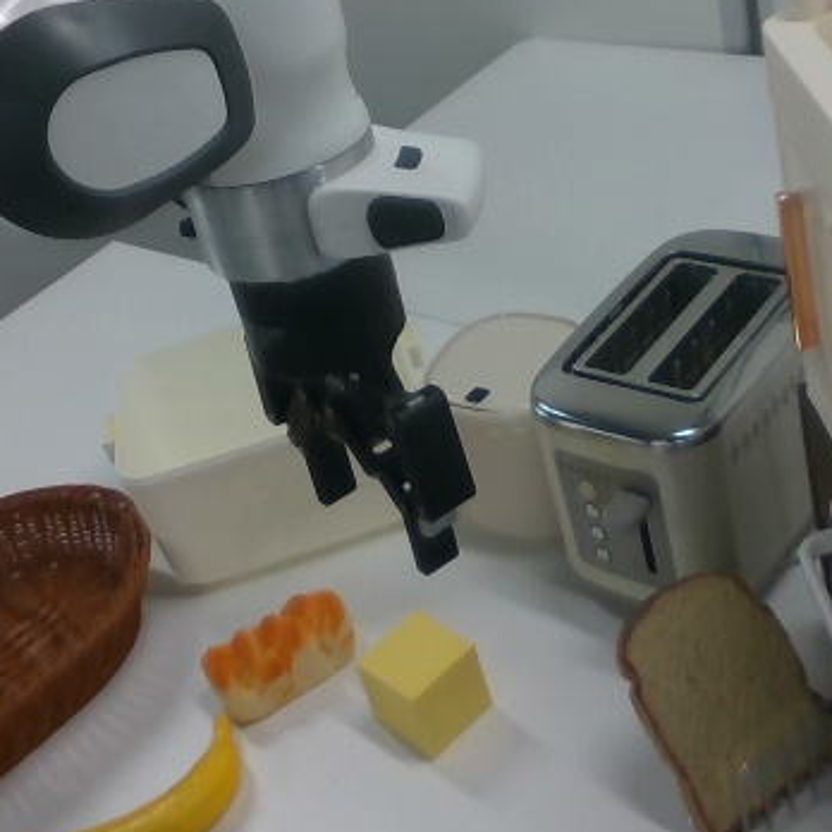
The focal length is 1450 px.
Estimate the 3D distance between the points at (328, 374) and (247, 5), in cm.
17.3
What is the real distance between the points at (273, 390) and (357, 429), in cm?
8.7
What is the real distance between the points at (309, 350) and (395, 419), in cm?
5.0
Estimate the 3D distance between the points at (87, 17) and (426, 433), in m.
0.233
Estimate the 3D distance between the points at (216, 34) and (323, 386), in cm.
19.9
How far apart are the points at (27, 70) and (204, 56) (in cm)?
6.5
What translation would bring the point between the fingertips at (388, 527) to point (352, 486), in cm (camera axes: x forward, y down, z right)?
3.5, -1.7, -2.1
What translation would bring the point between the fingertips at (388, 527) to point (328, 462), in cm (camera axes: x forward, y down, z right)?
2.1, -3.1, -3.3
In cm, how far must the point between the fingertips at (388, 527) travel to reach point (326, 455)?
5.2
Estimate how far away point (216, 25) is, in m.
0.553
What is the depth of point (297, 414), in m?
0.718
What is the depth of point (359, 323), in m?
0.648
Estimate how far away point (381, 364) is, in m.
0.661
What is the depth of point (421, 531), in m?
0.688
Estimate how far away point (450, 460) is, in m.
0.657
